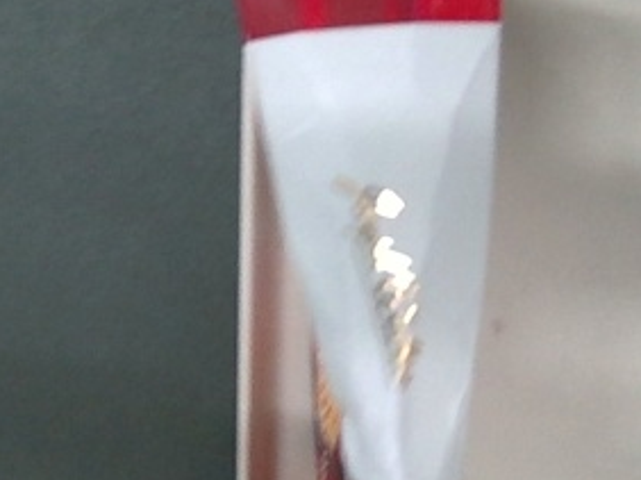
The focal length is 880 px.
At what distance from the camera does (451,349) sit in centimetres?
13.1

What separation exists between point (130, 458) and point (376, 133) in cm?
16.7

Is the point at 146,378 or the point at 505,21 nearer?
the point at 505,21

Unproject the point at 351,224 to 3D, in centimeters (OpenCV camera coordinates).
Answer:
(0.4, -0.2, 12.6)

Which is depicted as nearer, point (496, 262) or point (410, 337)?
point (410, 337)

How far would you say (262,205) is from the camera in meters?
0.235

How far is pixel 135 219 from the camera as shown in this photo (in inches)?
9.62

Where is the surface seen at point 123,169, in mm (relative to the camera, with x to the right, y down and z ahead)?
(-53, -19, 242)

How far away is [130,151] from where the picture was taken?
0.241 metres

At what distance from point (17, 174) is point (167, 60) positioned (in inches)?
2.10

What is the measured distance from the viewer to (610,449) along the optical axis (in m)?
0.238

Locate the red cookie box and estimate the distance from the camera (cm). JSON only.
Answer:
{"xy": [378, 283], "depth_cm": 12.7}

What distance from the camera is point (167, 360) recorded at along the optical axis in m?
0.251

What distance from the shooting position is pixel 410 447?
0.130 metres

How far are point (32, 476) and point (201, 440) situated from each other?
0.053 metres

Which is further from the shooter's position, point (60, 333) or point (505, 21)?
point (60, 333)

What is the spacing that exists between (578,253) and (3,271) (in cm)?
15.9

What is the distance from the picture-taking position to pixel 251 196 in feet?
0.761
